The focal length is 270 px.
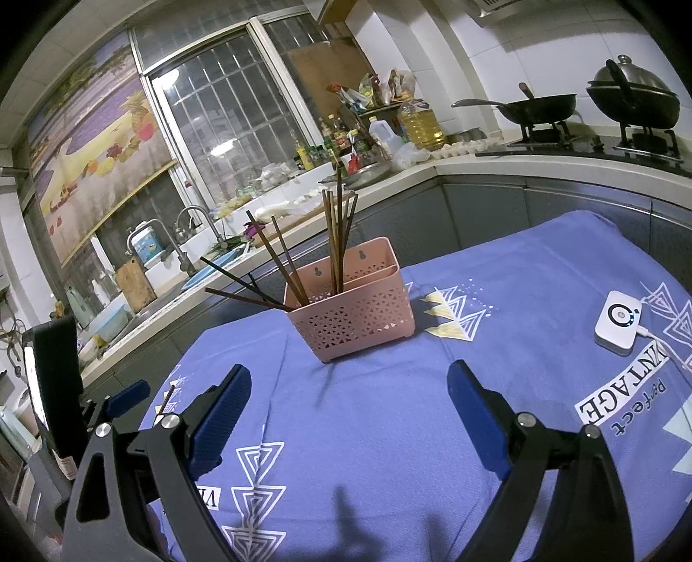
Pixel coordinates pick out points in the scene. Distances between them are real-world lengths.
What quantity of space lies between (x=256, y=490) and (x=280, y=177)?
1304 millimetres

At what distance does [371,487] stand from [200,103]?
1.833 m

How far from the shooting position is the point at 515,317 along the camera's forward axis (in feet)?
1.013

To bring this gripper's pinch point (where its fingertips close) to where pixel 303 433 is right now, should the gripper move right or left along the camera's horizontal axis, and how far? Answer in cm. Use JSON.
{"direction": "left", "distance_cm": 5.7}

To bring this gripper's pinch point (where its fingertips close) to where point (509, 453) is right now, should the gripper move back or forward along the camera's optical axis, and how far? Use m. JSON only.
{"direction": "back", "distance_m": 0.066}

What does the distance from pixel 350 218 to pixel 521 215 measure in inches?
21.80

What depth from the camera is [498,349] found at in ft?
0.934

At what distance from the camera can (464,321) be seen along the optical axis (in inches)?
13.80

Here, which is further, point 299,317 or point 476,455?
point 299,317

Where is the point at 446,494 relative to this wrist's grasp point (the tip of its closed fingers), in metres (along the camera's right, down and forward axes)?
(0.088, 0.143, 0.051)

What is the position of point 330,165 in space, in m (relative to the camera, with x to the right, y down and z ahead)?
(-0.092, -0.669, 1.249)

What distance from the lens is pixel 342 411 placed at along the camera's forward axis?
0.312 metres

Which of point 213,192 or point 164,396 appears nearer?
point 164,396

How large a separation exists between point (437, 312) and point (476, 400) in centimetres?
31.3

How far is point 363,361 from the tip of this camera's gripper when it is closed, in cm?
24.8

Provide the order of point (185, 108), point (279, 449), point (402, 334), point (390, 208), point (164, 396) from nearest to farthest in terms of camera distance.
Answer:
point (279, 449)
point (402, 334)
point (164, 396)
point (390, 208)
point (185, 108)

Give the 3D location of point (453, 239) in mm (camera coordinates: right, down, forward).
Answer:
(421, -228, 999)

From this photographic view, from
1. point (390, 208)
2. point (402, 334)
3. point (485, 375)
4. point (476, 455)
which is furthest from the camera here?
point (390, 208)

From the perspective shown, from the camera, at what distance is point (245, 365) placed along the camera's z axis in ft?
1.578

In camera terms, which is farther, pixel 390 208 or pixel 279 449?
pixel 390 208

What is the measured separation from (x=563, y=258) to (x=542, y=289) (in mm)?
100

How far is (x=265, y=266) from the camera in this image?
81.2cm

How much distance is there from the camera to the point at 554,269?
33.8 cm

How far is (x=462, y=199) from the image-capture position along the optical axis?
843 mm

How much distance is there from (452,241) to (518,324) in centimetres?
77.3

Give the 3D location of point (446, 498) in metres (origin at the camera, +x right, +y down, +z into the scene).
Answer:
(0.089, 0.181, 0.176)

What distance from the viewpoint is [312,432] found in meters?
0.300
